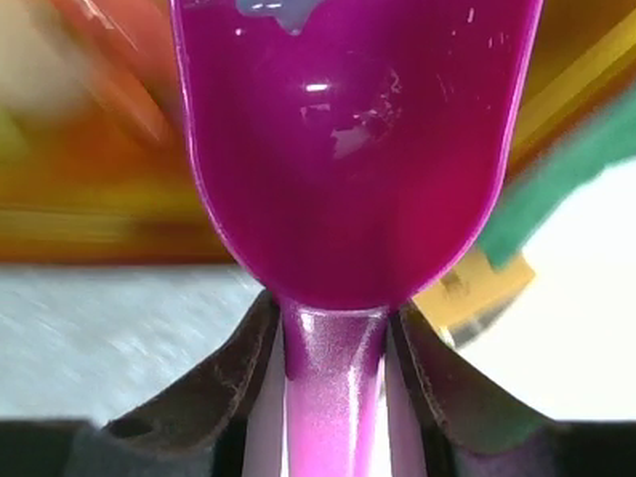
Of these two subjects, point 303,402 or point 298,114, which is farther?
point 303,402

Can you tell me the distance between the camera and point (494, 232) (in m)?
0.45

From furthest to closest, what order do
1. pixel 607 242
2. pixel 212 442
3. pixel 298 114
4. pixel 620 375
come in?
pixel 620 375
pixel 607 242
pixel 298 114
pixel 212 442

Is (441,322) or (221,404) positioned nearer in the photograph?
(221,404)

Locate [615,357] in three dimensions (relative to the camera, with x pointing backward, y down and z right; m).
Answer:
(-0.646, 0.125, 0.314)

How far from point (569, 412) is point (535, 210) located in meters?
0.38

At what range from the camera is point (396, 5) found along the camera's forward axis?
103mm

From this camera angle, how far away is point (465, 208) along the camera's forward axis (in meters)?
0.12

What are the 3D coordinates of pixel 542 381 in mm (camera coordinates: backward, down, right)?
(-746, 172, 270)

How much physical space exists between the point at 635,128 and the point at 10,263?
414mm

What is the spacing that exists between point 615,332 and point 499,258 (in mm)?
245

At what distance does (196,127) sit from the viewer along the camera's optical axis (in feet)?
0.37

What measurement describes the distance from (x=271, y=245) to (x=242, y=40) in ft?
0.12

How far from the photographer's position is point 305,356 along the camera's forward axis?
5.05 inches

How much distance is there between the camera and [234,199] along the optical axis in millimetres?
116

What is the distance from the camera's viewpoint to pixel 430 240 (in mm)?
116

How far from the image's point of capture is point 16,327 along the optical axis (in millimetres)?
237

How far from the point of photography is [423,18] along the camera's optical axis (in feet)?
0.34

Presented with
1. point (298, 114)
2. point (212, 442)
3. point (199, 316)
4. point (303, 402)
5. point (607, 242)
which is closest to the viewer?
point (212, 442)

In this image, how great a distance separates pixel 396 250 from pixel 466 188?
1.7 centimetres

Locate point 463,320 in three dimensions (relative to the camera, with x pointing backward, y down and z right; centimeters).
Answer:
(-47.5, 6.3, 11.1)

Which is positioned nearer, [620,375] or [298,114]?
[298,114]

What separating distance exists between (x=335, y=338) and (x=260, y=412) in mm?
38
